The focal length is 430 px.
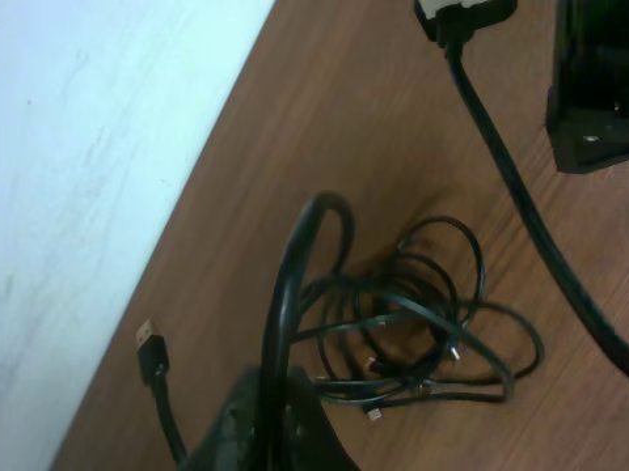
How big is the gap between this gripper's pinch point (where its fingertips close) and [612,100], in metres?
0.177

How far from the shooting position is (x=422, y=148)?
1.445 feet

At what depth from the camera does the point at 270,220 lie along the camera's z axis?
1.696 ft

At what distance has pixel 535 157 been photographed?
1.271ft

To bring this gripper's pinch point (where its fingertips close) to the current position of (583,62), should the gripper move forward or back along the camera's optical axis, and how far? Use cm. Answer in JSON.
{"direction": "forward", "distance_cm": 7.7}

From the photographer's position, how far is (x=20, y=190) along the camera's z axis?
44.0cm

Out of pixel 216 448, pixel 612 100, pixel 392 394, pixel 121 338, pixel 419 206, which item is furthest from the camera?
pixel 121 338

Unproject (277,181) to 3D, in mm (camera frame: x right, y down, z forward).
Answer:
(-47, -67, 524)

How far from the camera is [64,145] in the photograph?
45.6 centimetres

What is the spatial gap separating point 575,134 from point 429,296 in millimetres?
236

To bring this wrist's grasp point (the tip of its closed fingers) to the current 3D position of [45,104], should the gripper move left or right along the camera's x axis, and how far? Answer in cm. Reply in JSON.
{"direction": "left", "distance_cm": 27.4}

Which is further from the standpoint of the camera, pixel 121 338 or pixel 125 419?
pixel 121 338

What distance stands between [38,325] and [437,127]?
0.539 m

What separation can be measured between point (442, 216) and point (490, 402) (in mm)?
168

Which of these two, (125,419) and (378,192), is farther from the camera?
(125,419)

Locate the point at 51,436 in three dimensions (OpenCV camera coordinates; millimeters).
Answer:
(-404, 310, 618)

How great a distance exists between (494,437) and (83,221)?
0.498m

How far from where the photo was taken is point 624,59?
0.545ft

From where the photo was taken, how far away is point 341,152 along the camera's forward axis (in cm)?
48.7

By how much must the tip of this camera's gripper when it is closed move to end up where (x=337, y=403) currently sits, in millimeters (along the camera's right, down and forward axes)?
(31, 135, 334)

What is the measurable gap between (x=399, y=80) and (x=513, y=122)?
129mm

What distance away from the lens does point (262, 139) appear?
0.549 metres

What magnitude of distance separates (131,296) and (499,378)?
0.498 m

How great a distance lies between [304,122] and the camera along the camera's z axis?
521 millimetres

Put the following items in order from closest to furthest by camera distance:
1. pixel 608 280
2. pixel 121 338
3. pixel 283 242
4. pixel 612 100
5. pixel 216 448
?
1. pixel 216 448
2. pixel 612 100
3. pixel 608 280
4. pixel 283 242
5. pixel 121 338

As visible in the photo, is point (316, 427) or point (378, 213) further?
point (378, 213)

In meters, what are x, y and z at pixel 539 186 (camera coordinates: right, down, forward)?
(0.192, -0.042, 0.381)
